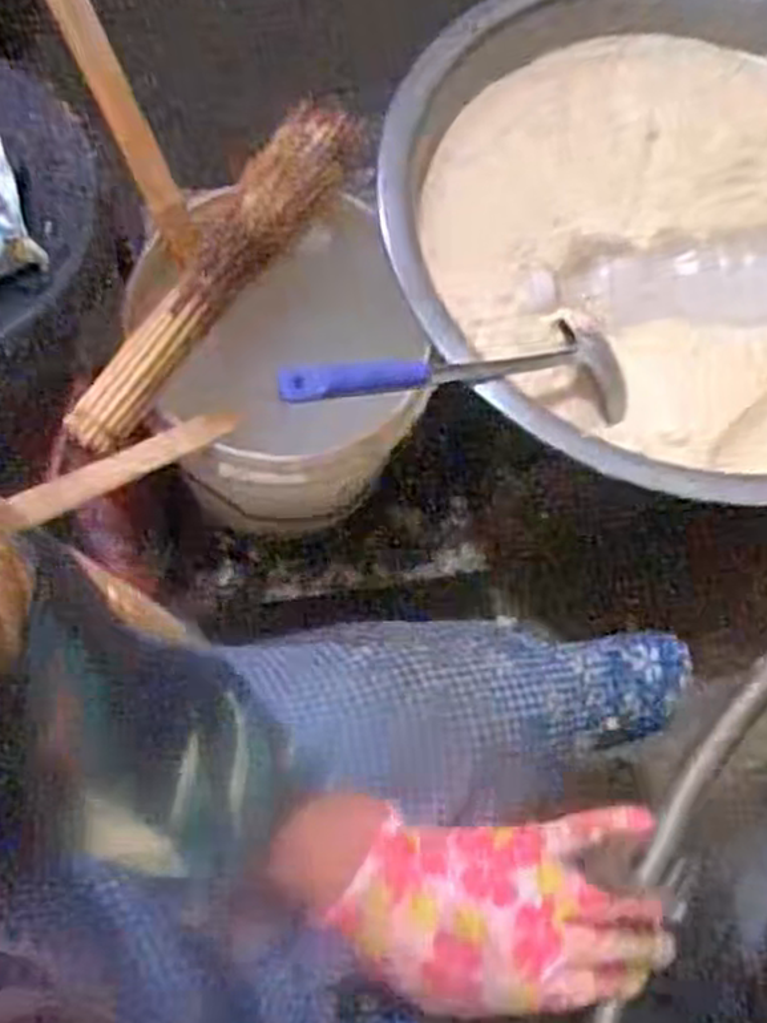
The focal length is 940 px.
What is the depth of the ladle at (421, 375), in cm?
71.1
